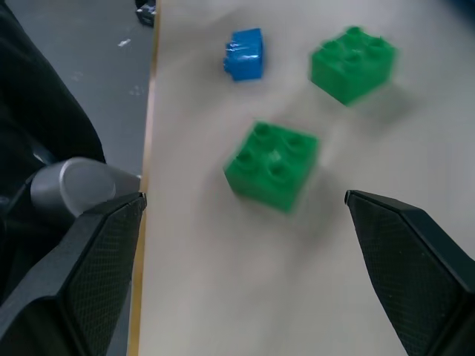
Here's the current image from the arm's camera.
**Does the width of the green block near (269, 168) exceed 0.058 m?**
No.

**How far back from the lens is the green block near (269, 168)? Reply in plain English.**
Close to 0.132 m.

**Distance of the blue block near (243, 62) from the lens? Reply in plain English.**
The blue block near (243, 62) sits about 0.182 m away.

